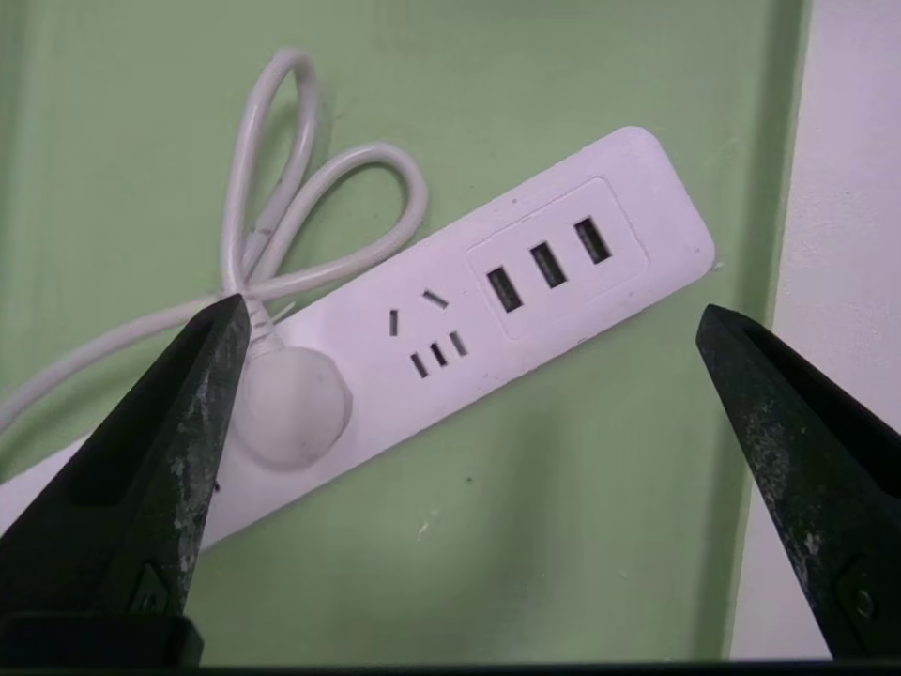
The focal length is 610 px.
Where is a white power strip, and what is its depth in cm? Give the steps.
Location: (587, 242)
Edge pixels: (384, 262), (464, 405)
Size in pixels = √((464 - 384)² + (405 - 262)²) = 164 px
Physical size ≈ 4.8 cm
Depth = focal length · physical size / size in pixels = 610 · 4.8 / 164 = 17.9 cm
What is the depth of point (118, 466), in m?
0.080
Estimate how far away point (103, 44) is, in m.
0.217
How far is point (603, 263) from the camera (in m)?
0.171
